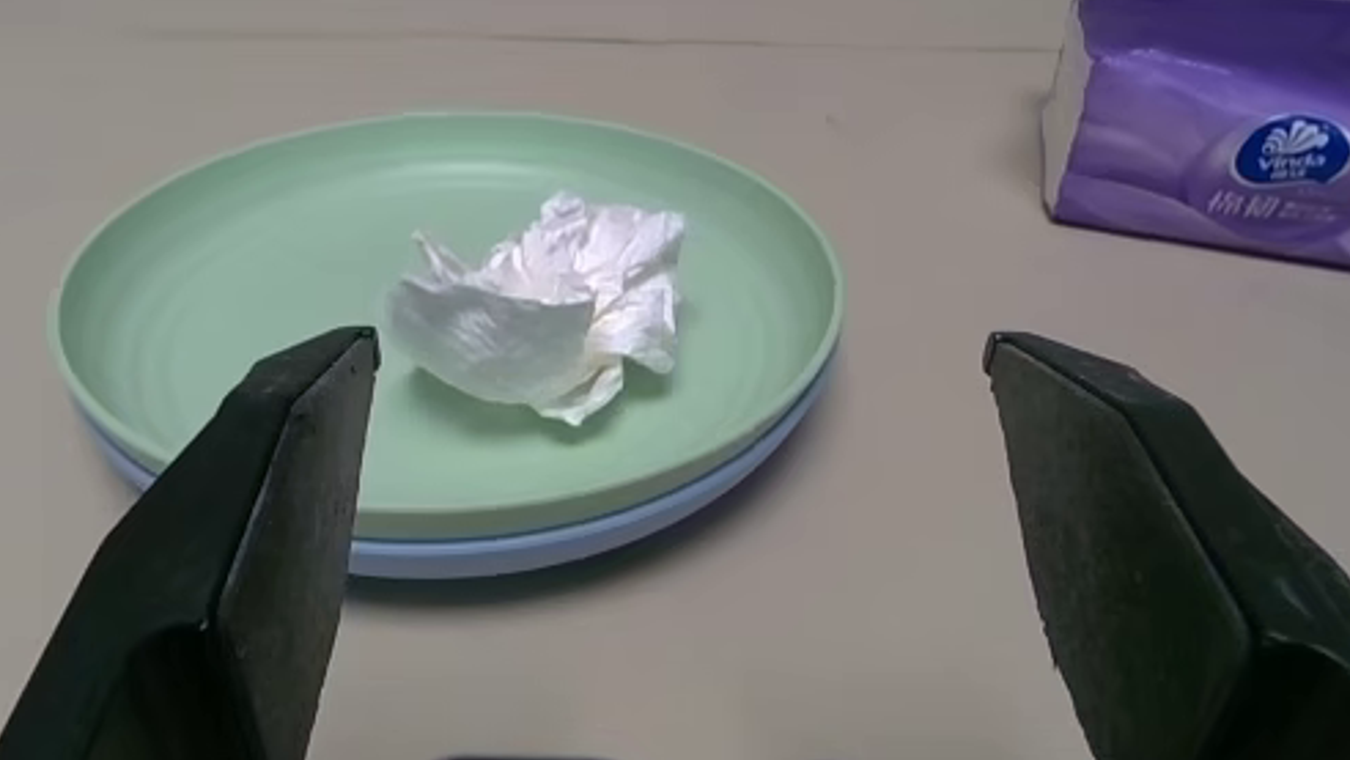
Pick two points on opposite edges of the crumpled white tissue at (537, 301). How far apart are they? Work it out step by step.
Real size ≈ 6.2 cm
Edges: (408, 277), (675, 328)
Size in the image = √((675 - 408)² + (328 - 277)²) = 272 px
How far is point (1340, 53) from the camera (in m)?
0.31
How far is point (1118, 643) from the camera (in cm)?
8.7
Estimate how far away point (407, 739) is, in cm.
18.9
